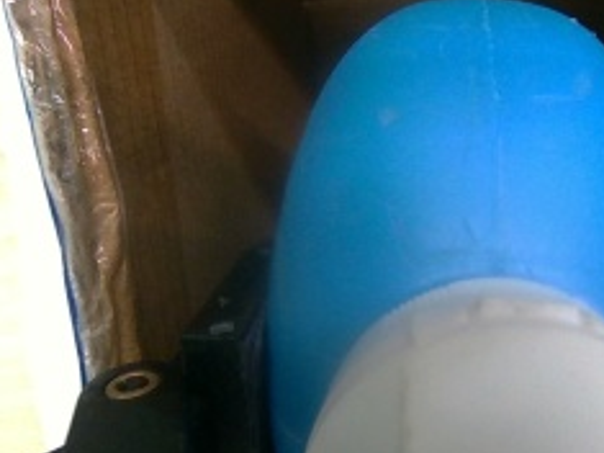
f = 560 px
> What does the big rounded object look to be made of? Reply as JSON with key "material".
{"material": "plastic"}
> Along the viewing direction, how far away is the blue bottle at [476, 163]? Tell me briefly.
It's about 6.9 cm away.
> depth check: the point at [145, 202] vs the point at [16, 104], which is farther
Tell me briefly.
That's the point at [16, 104].
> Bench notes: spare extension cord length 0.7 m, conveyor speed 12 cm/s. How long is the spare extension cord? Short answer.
0.7 m
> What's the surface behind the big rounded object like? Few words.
brown, looks like cardboard or wood
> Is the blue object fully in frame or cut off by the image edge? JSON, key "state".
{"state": "cut off"}
